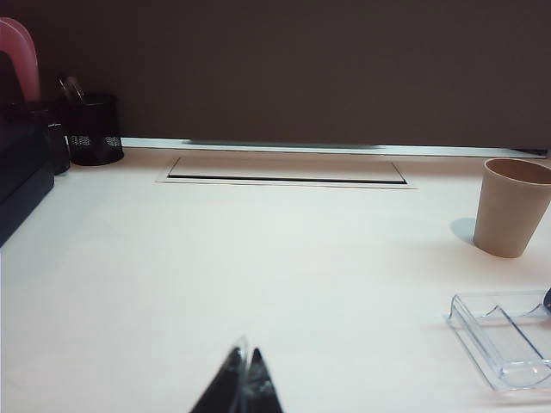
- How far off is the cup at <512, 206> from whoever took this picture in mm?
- 392 mm.
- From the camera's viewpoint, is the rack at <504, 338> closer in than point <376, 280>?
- Yes.
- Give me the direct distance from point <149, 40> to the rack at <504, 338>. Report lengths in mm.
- 609 mm.
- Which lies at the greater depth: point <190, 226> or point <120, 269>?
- Point <190, 226>.
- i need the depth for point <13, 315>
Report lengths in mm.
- 323 mm.
